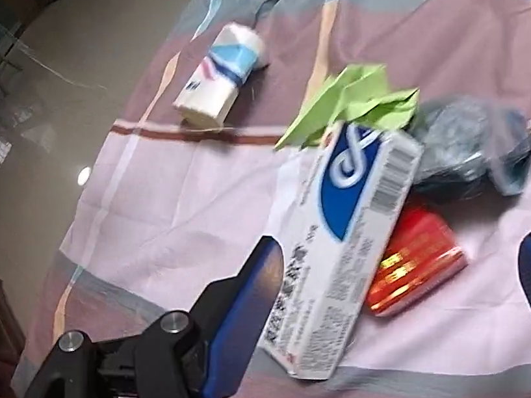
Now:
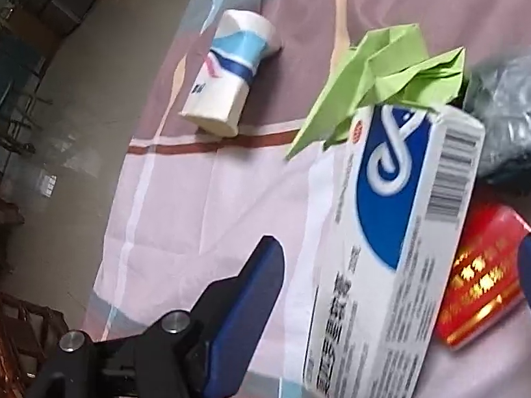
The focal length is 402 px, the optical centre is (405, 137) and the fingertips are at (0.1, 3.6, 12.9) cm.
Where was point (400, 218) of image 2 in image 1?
[349, 206]
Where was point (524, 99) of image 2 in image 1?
[453, 132]
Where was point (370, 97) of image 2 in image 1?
[342, 116]
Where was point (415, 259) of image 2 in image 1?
[358, 237]
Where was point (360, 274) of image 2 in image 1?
[315, 245]
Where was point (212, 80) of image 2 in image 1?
[206, 81]
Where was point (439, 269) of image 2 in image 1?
[375, 248]
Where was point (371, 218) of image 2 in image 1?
[329, 203]
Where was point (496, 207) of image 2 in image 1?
[424, 209]
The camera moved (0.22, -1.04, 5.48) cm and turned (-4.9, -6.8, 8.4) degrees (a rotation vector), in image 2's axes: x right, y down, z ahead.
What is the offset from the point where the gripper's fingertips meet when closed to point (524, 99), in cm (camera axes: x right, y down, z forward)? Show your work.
Same point in image 1: (453, 132)
Lens distortion: too large to triangulate
Estimated depth ≈ 14.2 cm
Right of the camera ≈ 4.4 cm
Down from the camera ≈ -1.4 cm
Offset = (right, down, depth) − fingertips = (4.4, -1.4, 14.2) − (0.1, 3.6, 12.9) = (4.3, -5.0, 1.3) cm
Is that point where the fingertips would close? no
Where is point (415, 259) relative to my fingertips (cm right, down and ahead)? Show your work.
Same point in image 1: (358, 237)
Lens distortion: small
Without the rotation = (358, 237) rotated by (4.9, 6.8, -8.4) degrees = (418, 203)
Shift in y = 203 − 259 = -56 px
Pixels from centre = 203 − 137 = 66 px
Depth = (focal length × move down − pixels from centre × move ahead) / shift = (402 × (-1.04) − 66 × 5.48) / (-56) = (-418.08 − 361.68) / (-56) = -779.76 / (-56) = 13.9 cm
Right of the camera = (x − centre x) × depth / focal length = (415 − 405) × 13.9 / 402 = 0.3 cm
Down from the camera = (y − centre y) × depth / focal length = (259 − 137) × 13.9 / 402 = 4.2 cm
Offset = (right, down, depth) − fingertips = (0.3, 4.2, 13.9) − (0.1, 3.6, 12.9) = (0.2, 0.6, 1.0) cm
Is that point where the fingertips would close? maybe
